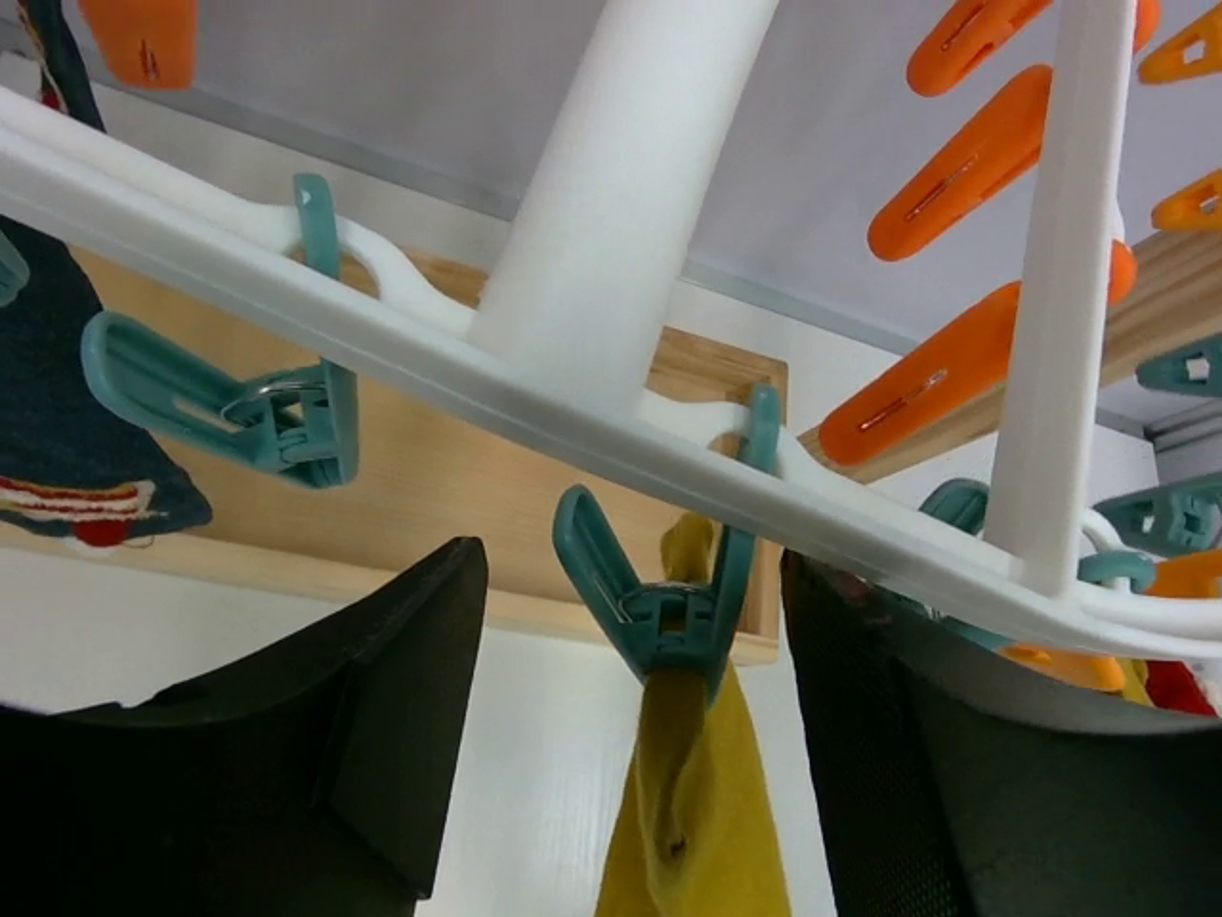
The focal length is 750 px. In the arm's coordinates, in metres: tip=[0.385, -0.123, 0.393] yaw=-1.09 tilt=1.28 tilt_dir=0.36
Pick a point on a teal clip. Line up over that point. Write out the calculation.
Teal clip: pixel (655, 597)
Going straight down, the gripper lands at: (625, 555)
Offset right in the picture ≈ 0.000 m
Offset up in the picture ≈ -0.011 m
Picture right, in the arm's axes = (cos(yaw), sin(yaw)) = (cos(-1.09), sin(-1.09)) = (0.462, -0.887)
Picture up, in the arm's axes = (-sin(yaw), cos(yaw)) = (0.887, 0.462)
Move = offset right · picture right + offset up · picture up = 0.000 · (0.462, -0.887) + (-0.011) · (0.887, 0.462) = (-0.010, -0.005) m
Target = tip + move = (0.385, -0.123) + (-0.010, -0.005) = (0.375, -0.128) m
Length of the move = √((-0.010)² + (-0.005)²) = 0.011 m
Lined up to begin with (within 0.02 m)? 0.011 < 0.02, so yes
